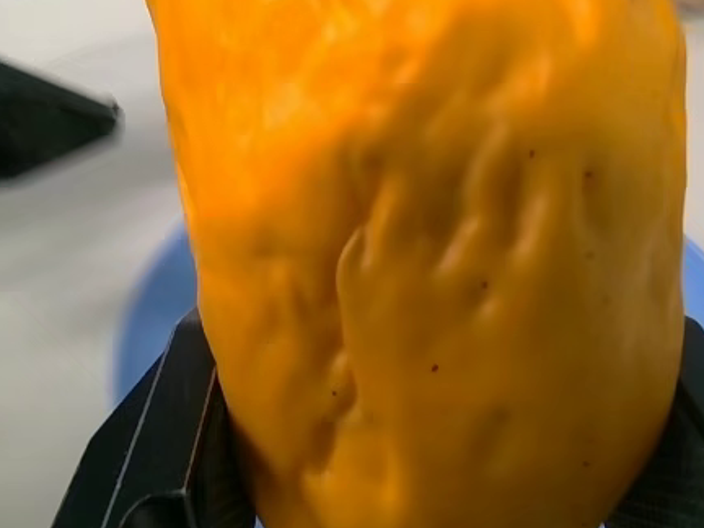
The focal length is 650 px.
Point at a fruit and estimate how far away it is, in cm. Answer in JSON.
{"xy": [424, 69], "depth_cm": 5.2}
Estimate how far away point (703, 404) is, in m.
0.062
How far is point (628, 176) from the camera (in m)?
0.054
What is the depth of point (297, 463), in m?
0.062
